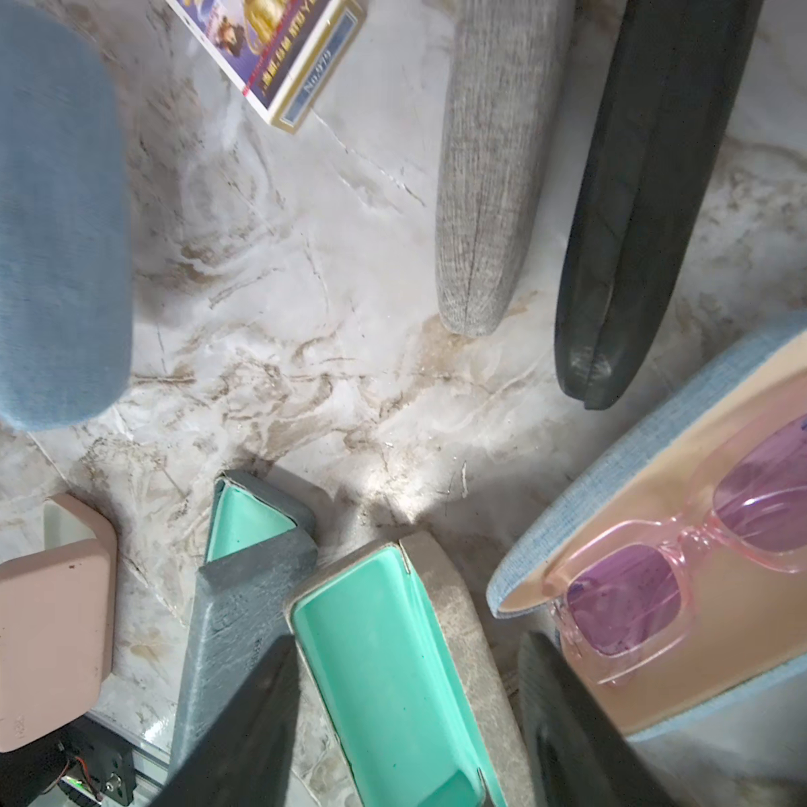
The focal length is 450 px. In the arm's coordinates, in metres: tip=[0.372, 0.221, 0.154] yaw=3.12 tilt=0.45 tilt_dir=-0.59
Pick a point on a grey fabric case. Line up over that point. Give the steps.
Grey fabric case: pixel (496, 175)
Spot straight below the gripper: (522, 449)
Gap right in the image ≈ -0.004 m
Gap up in the image ≈ 0.103 m
Image right, in the arm's axes = (cos(yaw), sin(yaw)) = (cos(3.12), sin(3.12)) = (-1.000, 0.022)
Image up, in the arm's axes = (-sin(yaw), cos(yaw)) = (-0.022, -1.000)
Move = gap right × image right + gap up × image up = -0.004 × (-1.000, 0.022) + 0.103 × (-0.022, -1.000) = (0.002, -0.103) m
Target = tip + move = (0.372, 0.221) + (0.002, -0.103) = (0.374, 0.118) m
Length of the move = √(0.002² + (-0.103)²) = 0.103 m
Already lined up (within 0.02 m)? 0.103 ≥ 0.02, so no
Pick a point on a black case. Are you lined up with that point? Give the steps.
Black case: pixel (635, 209)
Spot straight below the gripper: (522, 449)
Gap right in the image ≈ 0.037 m
Gap up in the image ≈ 0.092 m
Image right, in the arm's axes = (cos(yaw), sin(yaw)) = (cos(3.12), sin(3.12)) = (-1.000, 0.022)
Image up, in the arm's axes = (-sin(yaw), cos(yaw)) = (-0.022, -1.000)
Move = gap right × image right + gap up × image up = 0.037 × (-1.000, 0.022) + 0.092 × (-0.022, -1.000) = (-0.039, -0.091) m
Target = tip + move = (0.372, 0.221) + (-0.039, -0.091) = (0.333, 0.130) m
Length of the move = √((-0.039)² + (-0.091)²) = 0.099 m
Lined up (within 0.02 m)? 0.099 ≥ 0.02, so no
